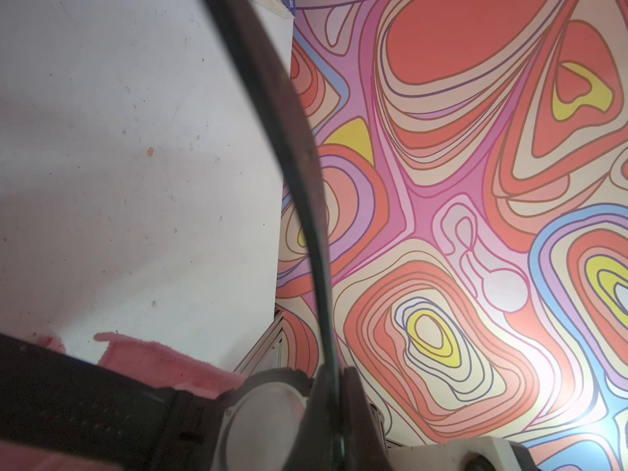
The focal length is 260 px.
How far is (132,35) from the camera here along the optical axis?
0.214 metres

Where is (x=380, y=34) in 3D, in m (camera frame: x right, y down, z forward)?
(0.134, -0.373, 0.507)

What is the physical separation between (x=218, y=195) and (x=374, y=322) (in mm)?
434

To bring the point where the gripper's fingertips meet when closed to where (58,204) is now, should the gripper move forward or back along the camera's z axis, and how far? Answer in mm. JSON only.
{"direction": "forward", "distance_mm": 90}

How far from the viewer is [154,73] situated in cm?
23.7

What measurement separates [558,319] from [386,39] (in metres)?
0.626

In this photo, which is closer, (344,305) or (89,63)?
(89,63)

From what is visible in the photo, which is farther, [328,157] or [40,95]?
[328,157]

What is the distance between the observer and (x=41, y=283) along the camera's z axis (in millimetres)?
183

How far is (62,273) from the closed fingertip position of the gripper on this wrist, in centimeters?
20.5

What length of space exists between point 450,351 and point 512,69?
1.773 feet

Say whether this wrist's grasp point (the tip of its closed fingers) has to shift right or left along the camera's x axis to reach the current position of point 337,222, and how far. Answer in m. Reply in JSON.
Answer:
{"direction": "right", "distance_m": 0.048}

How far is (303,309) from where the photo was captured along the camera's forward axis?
0.651 m

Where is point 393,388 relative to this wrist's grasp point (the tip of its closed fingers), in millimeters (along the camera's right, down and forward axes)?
(183, 292, 521)

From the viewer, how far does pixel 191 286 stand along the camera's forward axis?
0.324 metres

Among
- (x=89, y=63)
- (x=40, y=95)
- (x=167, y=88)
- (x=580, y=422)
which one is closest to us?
(x=40, y=95)

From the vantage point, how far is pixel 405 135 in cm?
52.1

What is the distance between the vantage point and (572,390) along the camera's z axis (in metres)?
0.510

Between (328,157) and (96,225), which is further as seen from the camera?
(328,157)

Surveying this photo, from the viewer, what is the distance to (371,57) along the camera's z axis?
518 millimetres

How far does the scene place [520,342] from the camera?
52.1cm

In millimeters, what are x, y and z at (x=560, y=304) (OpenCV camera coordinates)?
(491, 129, 488)

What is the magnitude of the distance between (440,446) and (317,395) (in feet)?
0.445

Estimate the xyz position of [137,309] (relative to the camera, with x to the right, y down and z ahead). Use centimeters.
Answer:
(-16.2, 6.4, 25.7)

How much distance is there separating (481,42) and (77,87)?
59.5cm

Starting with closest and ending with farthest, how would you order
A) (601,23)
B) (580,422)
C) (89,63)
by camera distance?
(89,63), (601,23), (580,422)

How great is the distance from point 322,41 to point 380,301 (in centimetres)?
53.6
